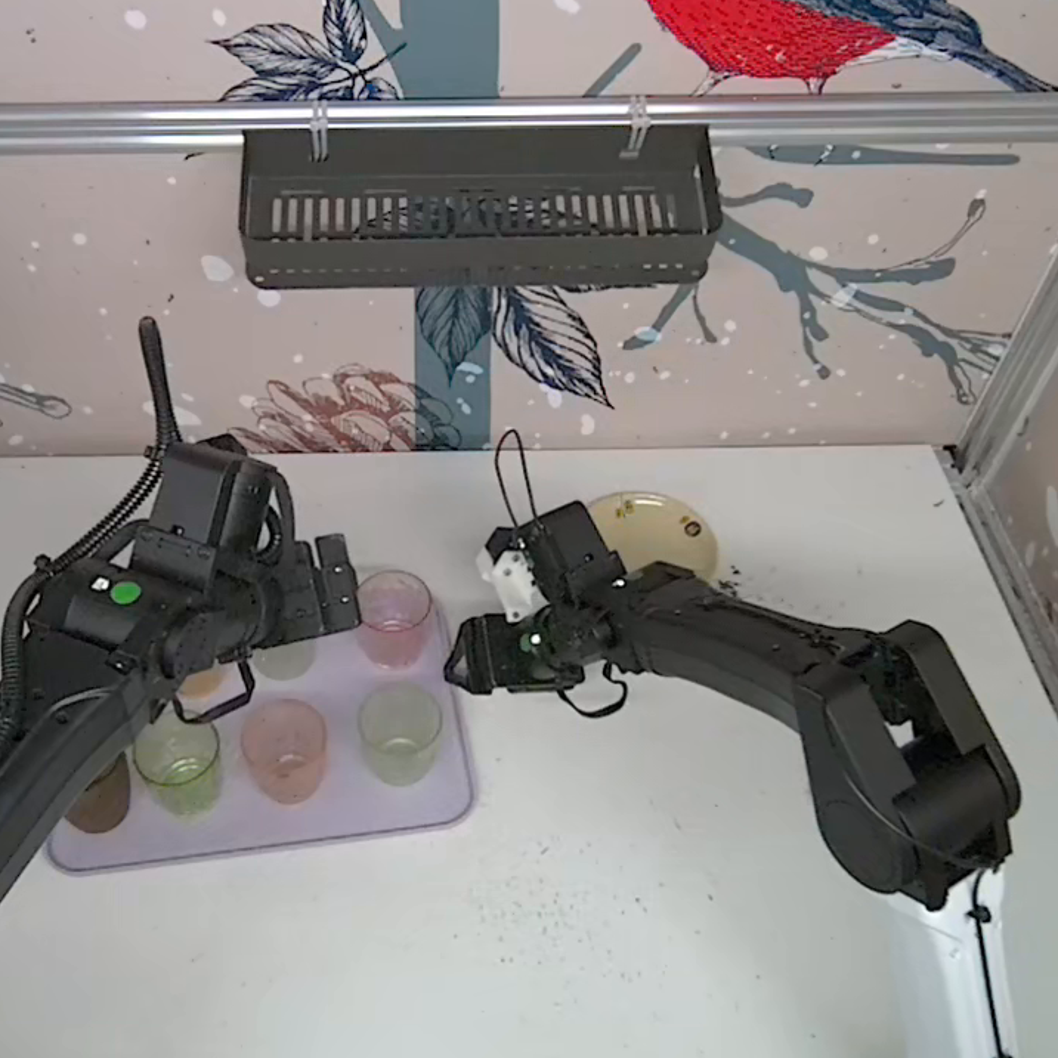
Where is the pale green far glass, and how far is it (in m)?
(401, 727), 0.992 m
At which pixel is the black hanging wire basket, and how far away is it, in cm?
(408, 209), 107.4 cm
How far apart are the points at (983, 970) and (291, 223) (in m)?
0.755
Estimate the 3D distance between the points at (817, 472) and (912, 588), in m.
0.177
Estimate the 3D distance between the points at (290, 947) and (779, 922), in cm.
40.5
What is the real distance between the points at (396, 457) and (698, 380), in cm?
35.1
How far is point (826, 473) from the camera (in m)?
1.229
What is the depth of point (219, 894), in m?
0.902
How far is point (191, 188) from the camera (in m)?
1.010
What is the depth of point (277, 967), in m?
0.883
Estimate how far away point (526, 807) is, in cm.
94.7
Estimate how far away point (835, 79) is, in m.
0.943
